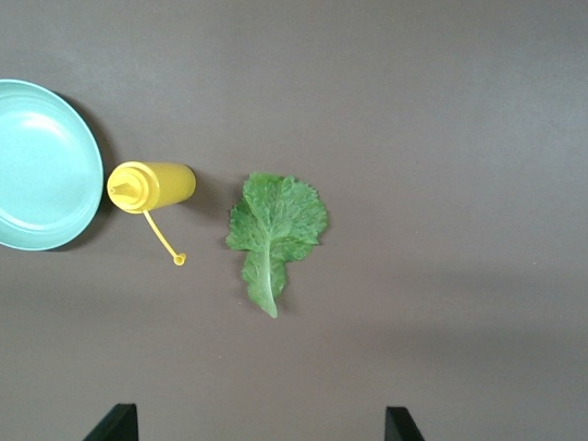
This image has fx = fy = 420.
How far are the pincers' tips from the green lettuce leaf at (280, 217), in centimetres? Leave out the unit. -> 36.4
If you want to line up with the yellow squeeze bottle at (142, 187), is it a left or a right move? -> left
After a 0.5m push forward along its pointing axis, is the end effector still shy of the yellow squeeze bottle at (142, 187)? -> no
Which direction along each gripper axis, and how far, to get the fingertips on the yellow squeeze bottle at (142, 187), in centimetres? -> 12.2 to the left, then 10.2 up, then 22.4 forward
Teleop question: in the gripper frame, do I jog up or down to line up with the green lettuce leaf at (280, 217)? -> up
